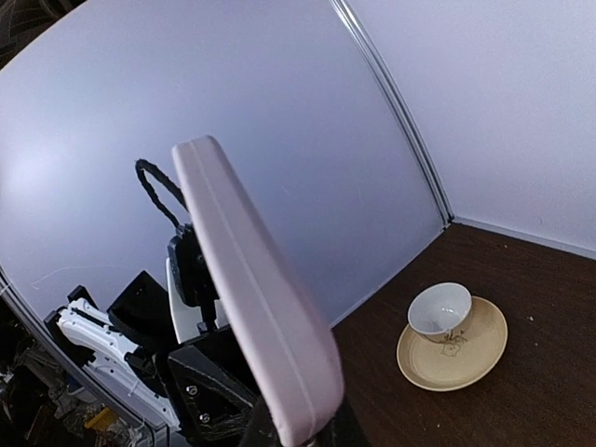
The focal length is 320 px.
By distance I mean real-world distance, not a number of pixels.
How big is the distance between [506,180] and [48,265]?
3.252 ft

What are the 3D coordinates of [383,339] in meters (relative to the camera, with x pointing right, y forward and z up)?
(0.162, 0.595, -0.238)

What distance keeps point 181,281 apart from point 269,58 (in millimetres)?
574

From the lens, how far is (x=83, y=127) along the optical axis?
502mm

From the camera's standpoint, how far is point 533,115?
16.99 inches

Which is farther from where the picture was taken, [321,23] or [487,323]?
[321,23]

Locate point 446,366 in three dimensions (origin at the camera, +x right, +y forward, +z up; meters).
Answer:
(0.240, 0.452, -0.242)

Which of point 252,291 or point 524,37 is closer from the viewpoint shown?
point 252,291

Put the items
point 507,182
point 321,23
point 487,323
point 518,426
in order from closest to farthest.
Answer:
point 518,426 → point 487,323 → point 507,182 → point 321,23

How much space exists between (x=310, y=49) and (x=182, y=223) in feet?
1.552

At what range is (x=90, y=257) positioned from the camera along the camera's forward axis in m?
0.548

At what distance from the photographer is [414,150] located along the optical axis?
77.8 centimetres

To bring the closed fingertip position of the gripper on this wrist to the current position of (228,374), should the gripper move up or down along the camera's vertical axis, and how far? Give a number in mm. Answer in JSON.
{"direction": "down", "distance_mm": 32}

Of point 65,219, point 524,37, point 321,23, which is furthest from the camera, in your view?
point 321,23

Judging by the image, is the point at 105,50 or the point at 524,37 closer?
the point at 524,37

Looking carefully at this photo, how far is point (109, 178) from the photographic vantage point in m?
0.541

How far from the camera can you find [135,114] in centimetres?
54.0

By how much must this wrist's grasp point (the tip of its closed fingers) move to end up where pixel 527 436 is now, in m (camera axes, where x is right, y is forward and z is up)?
(0.296, 0.184, -0.230)

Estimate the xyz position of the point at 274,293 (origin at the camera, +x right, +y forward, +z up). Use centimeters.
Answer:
(-0.6, 6.5, -1.5)

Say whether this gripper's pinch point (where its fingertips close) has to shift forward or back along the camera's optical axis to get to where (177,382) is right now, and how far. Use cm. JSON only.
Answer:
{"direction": "forward", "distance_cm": 7.8}

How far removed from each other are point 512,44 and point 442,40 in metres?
0.154

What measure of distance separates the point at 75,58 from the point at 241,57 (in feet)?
1.170

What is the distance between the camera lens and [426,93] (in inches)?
25.43

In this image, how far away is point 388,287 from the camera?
724 millimetres

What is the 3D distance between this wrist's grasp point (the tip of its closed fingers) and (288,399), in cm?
4.3

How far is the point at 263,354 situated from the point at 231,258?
2.2 cm

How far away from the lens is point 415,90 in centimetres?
66.8
